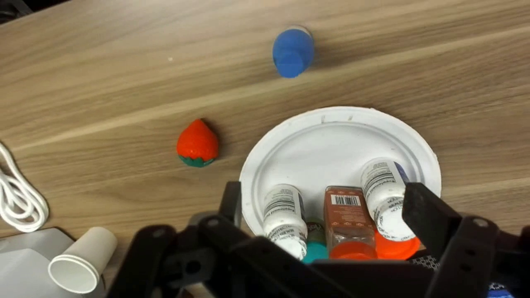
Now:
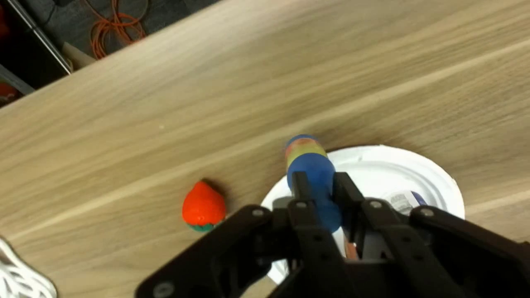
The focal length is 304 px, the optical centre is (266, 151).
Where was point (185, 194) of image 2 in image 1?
[182, 131]
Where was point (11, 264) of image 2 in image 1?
[11, 175]
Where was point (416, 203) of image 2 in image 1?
[397, 173]
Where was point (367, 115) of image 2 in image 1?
[364, 79]
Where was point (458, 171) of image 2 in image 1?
[442, 150]
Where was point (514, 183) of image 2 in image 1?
[493, 170]
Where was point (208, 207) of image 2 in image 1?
[202, 142]
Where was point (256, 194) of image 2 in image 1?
[248, 142]
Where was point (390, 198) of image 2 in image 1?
[373, 165]
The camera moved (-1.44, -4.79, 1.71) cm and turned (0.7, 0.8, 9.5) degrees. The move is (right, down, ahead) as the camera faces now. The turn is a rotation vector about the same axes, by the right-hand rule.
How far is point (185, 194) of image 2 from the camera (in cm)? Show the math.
Match in image 1: (182, 131)
Lens distortion: small
Without the rotation = (182, 131) rotated by (-0.7, -0.8, -9.5) degrees = (176, 149)
Shift in y = 149 - 194 = -45 px
Pixels from centre = 149 - 151 = -2 px
Depth = (focal length * move down - pixels from centre * move ahead) / shift = (304 * (-4.79) - (-2) * 1.71) / (-45) = (-1456.16 - (-3.42)) / (-45) = -1452.74 / (-45) = 32.3 cm
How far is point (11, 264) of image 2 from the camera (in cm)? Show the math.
Match in image 1: (11, 175)
Lens distortion: small
Without the rotation = (11, 175) rotated by (-0.7, -0.8, -9.5) degrees = (11, 222)
Shift in y = 222 - 264 = -42 px
Pixels from centre = 222 - 151 = 71 px
Depth = (focal length * move down - pixels from centre * move ahead) / shift = (304 * (-4.79) - 71 * 1.71) / (-42) = (-1456.16 - 121.41) / (-42) = -1577.57 / (-42) = 37.6 cm
